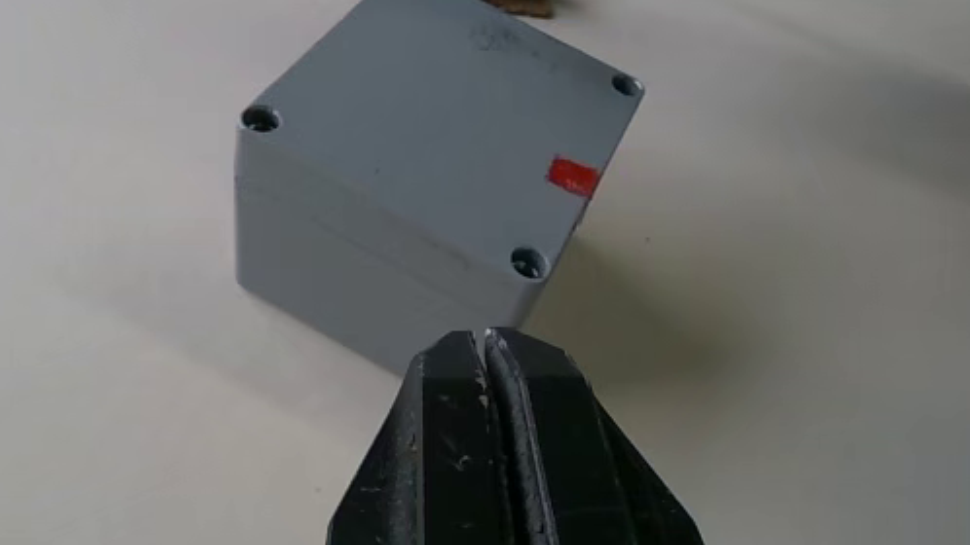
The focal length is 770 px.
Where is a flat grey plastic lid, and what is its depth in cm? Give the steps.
Location: (454, 96)
Edges: (316, 46), (589, 188)
Span in pixels = √((589 - 316)² + (188 - 46)²) = 308 px
Real span ≈ 6.9 cm
Distance from the camera = focal length × real span / span in pixels = 770 × 6.9 / 308 = 17.2 cm
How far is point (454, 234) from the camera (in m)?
0.154
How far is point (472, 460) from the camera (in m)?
0.068
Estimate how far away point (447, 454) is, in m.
0.068
